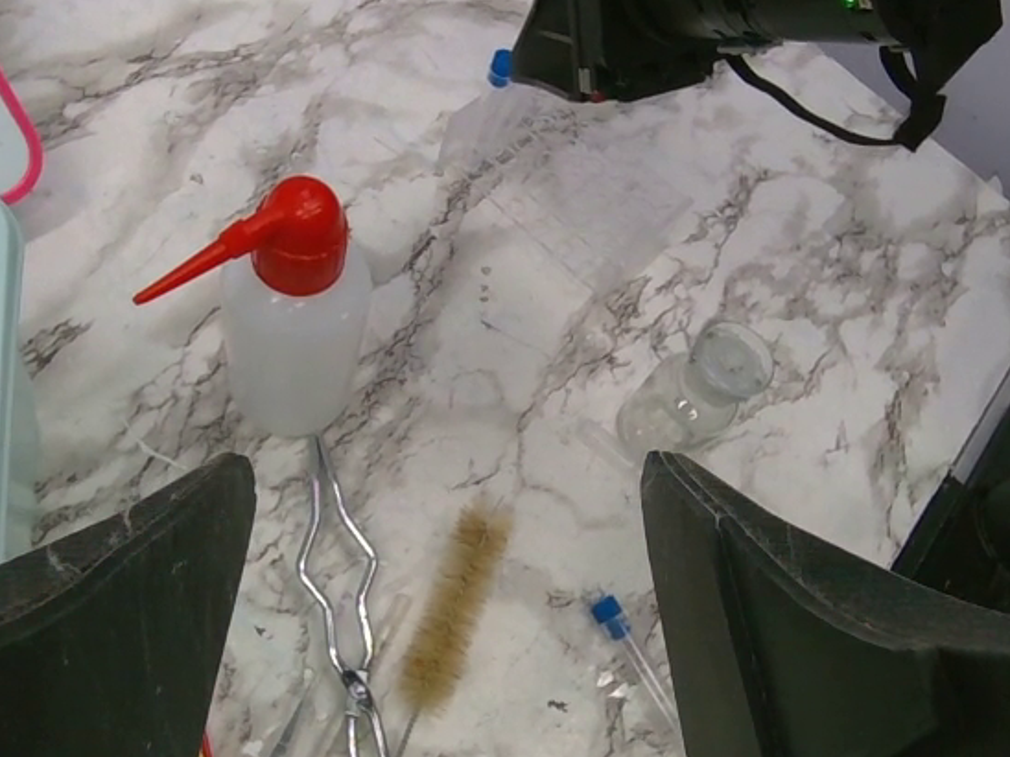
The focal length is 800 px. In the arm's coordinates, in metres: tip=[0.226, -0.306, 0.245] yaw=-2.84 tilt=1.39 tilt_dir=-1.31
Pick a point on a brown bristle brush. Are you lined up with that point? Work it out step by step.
Brown bristle brush: at (480, 536)
Going straight down, the gripper lands at: (346, 666)
Error right in the image ≈ 0.059 m
Error up in the image ≈ 0.062 m
Image right, in the arm's axes = (cos(yaw), sin(yaw)) = (cos(-2.84), sin(-2.84)) = (-0.955, -0.297)
Image up, in the arm's axes = (-sin(yaw), cos(yaw)) = (0.297, -0.955)
Move = error right × image right + error up × image up = 0.059 × (-0.955, -0.297) + 0.062 × (0.297, -0.955) = (-0.038, -0.077) m
Target = tip + move = (0.226, -0.306) + (-0.038, -0.077) = (0.188, -0.383) m
Length of the move = √((-0.038)² + (-0.077)²) = 0.086 m
Lined up (within 0.02 m)? 0.086 ≥ 0.02, so no
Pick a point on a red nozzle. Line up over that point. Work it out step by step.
Red nozzle: at (290, 232)
Going straight down, the gripper lands at: (346, 666)
Error right in the image ≈ -0.041 m
Error up in the image ≈ 0.114 m
Image right, in the arm's axes = (cos(yaw), sin(yaw)) = (cos(-2.84), sin(-2.84)) = (-0.955, -0.297)
Image up, in the arm's axes = (-sin(yaw), cos(yaw)) = (0.297, -0.955)
Move = error right × image right + error up × image up = -0.041 × (-0.955, -0.297) + 0.114 × (0.297, -0.955) = (0.073, -0.097) m
Target = tip + move = (0.226, -0.306) + (0.073, -0.097) = (0.299, -0.403) m
Length of the move = √(0.073² + (-0.097)²) = 0.121 m
Lined up before the move (within 0.02 m)? 0.121 ≥ 0.02, so no
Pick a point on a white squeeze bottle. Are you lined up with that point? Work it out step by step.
White squeeze bottle: at (295, 297)
Going straight down, the gripper lands at: (346, 666)
Error right in the image ≈ -0.037 m
Error up in the image ≈ 0.110 m
Image right, in the arm's axes = (cos(yaw), sin(yaw)) = (cos(-2.84), sin(-2.84)) = (-0.955, -0.297)
Image up, in the arm's axes = (-sin(yaw), cos(yaw)) = (0.297, -0.955)
Move = error right × image right + error up × image up = -0.037 × (-0.955, -0.297) + 0.110 × (0.297, -0.955) = (0.068, -0.094) m
Target = tip + move = (0.226, -0.306) + (0.068, -0.094) = (0.294, -0.400) m
Length of the move = √(0.068² + (-0.094)²) = 0.116 m
Lined up (within 0.02 m)? 0.116 ≥ 0.02, so no
